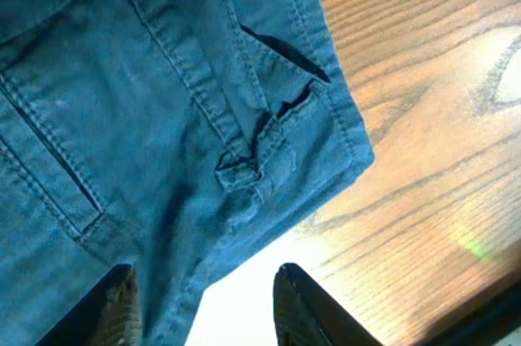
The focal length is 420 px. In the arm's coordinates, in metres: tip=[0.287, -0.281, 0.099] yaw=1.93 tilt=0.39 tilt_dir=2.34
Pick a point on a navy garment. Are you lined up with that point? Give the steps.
Navy garment: at (72, 111)
Spot straight below the gripper: (120, 141)
Offset right in the image ~ -0.020 m
Offset up in the image ~ 0.016 m
Image right, in the arm's axes = (cos(yaw), sin(yaw)) = (cos(1.93), sin(1.93)) = (-0.352, 0.936)
Image up, in the arm's axes = (-sin(yaw), cos(yaw)) = (-0.936, -0.352)
Move = offset right * image right + offset up * image up = -0.020 * (-0.352, 0.936) + 0.016 * (-0.936, -0.352) = (-0.008, -0.024) m
New position = tip + move = (0.287, -0.281) + (-0.008, -0.024) = (0.279, -0.305) m
Distance to move = sqrt((-0.008)**2 + (-0.024)**2) = 0.025 m
Lined up (within 0.02 m)? 0.025 >= 0.02, so no
